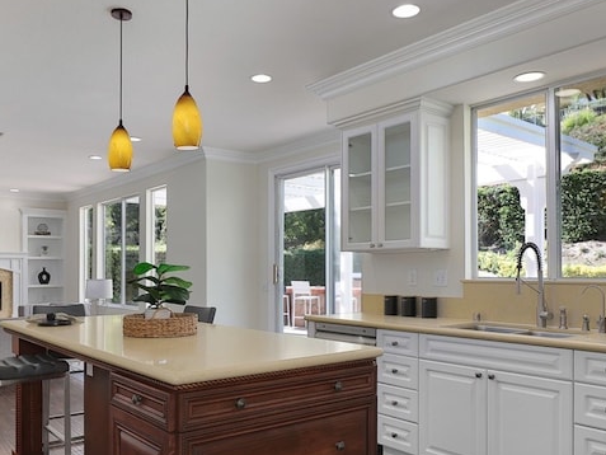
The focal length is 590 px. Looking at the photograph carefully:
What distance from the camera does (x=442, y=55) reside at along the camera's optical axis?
3729mm

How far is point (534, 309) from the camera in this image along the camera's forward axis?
3.69 metres

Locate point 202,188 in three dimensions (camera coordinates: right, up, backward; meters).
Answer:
(-1.18, 0.45, -6.85)

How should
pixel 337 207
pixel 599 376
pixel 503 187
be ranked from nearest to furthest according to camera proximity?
1. pixel 599 376
2. pixel 503 187
3. pixel 337 207

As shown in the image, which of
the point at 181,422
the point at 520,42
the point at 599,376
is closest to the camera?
the point at 181,422

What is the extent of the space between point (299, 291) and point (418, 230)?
274 cm

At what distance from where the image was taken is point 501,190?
4.06 m

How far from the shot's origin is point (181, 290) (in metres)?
2.76

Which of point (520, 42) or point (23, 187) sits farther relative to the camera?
point (23, 187)

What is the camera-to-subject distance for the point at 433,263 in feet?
14.1

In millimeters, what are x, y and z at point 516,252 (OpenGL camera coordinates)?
(1411, -165, -3967)

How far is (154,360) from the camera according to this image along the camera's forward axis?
6.48 feet

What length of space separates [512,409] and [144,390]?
2014 mm

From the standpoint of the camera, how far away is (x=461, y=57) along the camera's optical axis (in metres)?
3.65

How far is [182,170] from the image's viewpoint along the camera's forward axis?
24.1 ft

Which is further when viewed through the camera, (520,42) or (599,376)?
(520,42)

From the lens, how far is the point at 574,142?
368 cm

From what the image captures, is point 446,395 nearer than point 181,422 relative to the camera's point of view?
No

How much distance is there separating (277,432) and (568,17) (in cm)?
256

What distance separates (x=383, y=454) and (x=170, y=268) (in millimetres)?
2043

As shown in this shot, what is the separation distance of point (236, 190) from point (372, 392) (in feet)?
16.2

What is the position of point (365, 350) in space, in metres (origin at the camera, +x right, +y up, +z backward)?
(0.24, -0.47, -2.26)

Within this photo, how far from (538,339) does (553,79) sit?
1.65 meters
